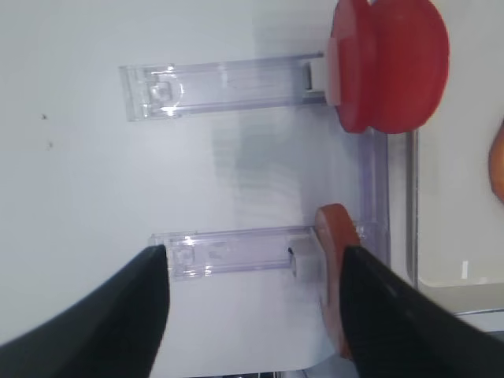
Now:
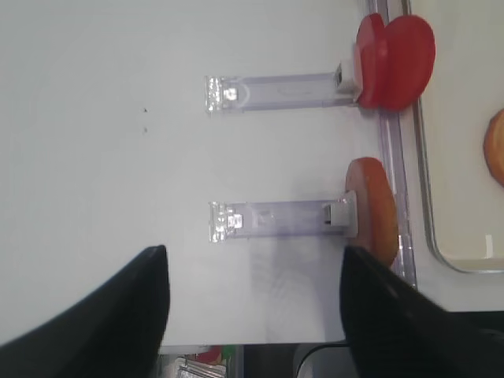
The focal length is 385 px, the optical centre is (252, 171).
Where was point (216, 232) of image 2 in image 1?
hidden
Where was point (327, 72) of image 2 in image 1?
[294, 54]
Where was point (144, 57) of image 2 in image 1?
[27, 40]
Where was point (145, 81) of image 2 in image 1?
[36, 77]
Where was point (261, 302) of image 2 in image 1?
[222, 339]
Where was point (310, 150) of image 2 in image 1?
[273, 165]
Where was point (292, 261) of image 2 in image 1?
[254, 295]
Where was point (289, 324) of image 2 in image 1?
[253, 358]
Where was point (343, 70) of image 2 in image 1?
[313, 71]
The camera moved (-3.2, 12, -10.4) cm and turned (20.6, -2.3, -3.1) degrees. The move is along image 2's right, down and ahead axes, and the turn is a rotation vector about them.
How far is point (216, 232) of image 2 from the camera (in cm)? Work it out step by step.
Same point in image 1: hidden, so can't triangulate
Depth by eye ≈ 36.6 cm
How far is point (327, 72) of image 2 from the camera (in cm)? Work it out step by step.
Same point in image 1: (294, 54)
Lens distortion: small
Without the rotation = (294, 54) rotated by (-20.6, 2.3, 3.1) degrees = (310, 198)
Disparity in y = 198 - 72 = 126 px
Pixels from centre = 198 - 171 = 27 px
Depth = (focal length · move down - pixels from centre · move ahead) / disparity = (385 · 12 - 27 · (-10.4)) / 126 = (4620 - (-280.8)) / 126 = 4900.8 / 126 = 38.9 cm
